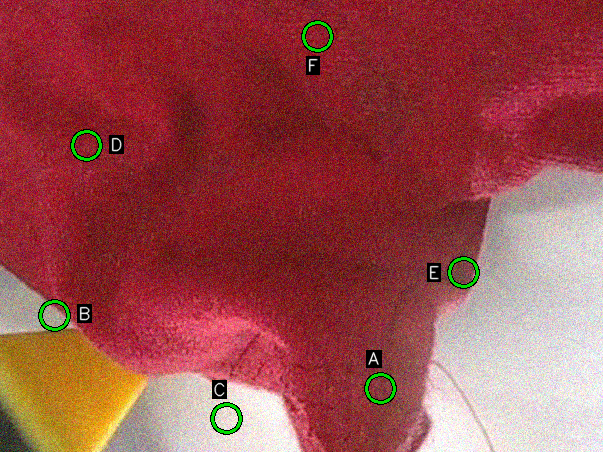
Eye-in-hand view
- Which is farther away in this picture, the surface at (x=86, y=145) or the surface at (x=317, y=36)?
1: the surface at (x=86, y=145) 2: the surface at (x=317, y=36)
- 1
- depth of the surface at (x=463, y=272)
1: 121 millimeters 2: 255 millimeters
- 1
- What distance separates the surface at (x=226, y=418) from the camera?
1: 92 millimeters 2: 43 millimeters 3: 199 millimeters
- 3
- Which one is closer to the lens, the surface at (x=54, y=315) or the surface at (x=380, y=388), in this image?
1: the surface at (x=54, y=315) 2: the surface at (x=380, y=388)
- 2
